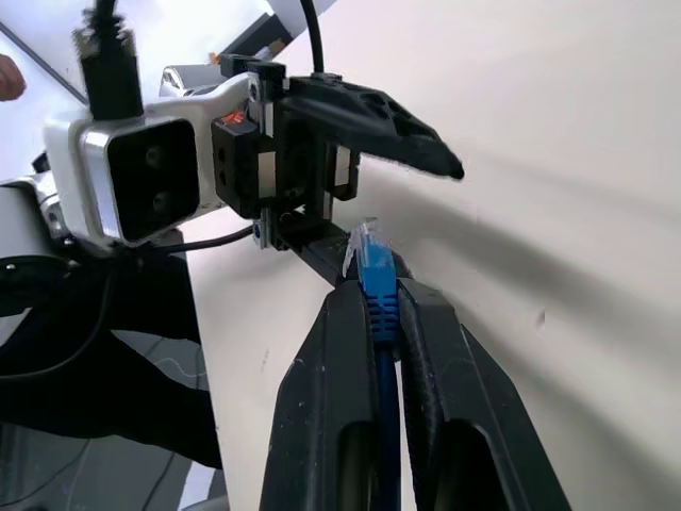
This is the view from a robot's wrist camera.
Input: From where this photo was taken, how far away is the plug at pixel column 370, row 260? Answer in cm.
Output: 9.4 cm from the camera.
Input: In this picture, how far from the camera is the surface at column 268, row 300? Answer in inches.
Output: 11.2 in, roughly.
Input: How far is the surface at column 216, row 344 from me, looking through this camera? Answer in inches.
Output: Around 11.5 in.
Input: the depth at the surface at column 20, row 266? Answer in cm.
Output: Maybe 20.4 cm.
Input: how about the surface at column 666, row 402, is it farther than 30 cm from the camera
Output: no
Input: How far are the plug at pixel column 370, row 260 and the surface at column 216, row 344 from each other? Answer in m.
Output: approx 0.227 m
